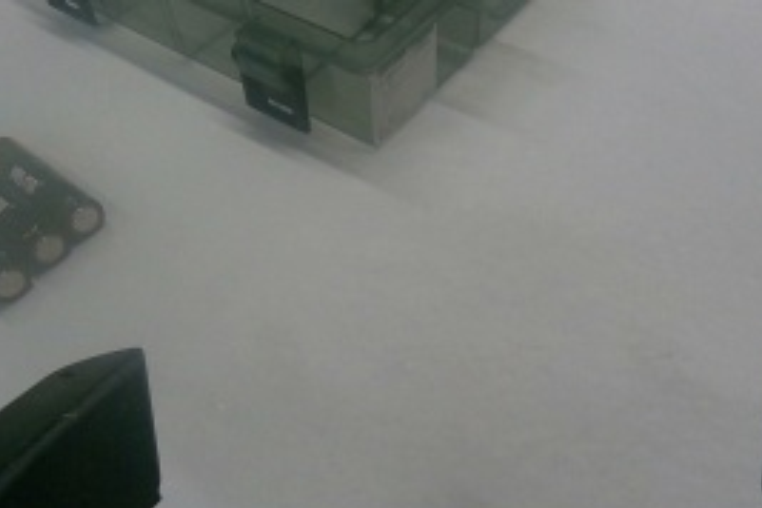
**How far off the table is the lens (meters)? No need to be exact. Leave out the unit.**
0.15

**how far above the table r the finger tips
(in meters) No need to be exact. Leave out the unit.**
0.05

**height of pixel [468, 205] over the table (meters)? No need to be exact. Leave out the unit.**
0.00

